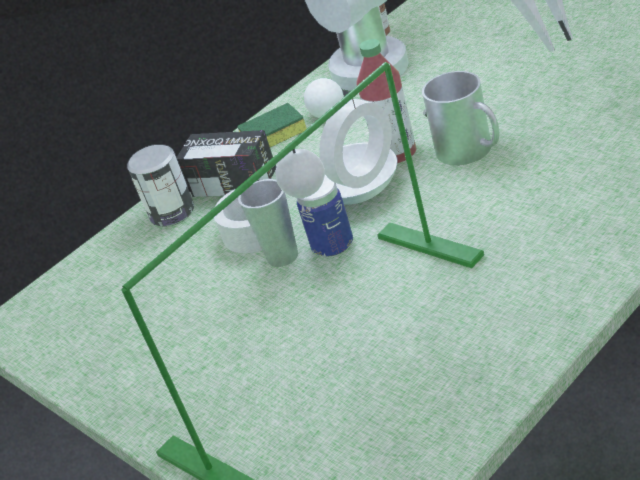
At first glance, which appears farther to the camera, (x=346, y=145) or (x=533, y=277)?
(x=346, y=145)

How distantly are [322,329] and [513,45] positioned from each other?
720mm

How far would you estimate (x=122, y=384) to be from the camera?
1417 mm

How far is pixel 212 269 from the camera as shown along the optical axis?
1.57m

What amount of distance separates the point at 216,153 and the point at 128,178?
5.974 feet

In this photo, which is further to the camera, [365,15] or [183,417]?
[365,15]

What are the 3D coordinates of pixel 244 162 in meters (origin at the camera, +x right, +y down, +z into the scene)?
(-0.116, -0.119, 1.654)

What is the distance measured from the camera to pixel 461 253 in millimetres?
1437

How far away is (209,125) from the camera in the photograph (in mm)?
3574

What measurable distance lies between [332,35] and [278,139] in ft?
7.08

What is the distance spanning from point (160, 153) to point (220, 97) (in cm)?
209.8

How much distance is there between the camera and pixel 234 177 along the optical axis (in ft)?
5.51

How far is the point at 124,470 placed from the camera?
2.43 meters

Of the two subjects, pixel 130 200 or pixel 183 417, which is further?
pixel 130 200

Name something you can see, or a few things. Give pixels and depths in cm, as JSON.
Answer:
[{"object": "sponge", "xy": [277, 124], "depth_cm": 178.7}, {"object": "ball", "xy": [322, 96], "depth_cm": 177.4}]

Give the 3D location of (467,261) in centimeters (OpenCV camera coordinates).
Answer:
(19.5, 2.8, 142.2)

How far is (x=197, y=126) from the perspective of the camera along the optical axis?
11.773 feet

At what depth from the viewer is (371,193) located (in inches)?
61.58
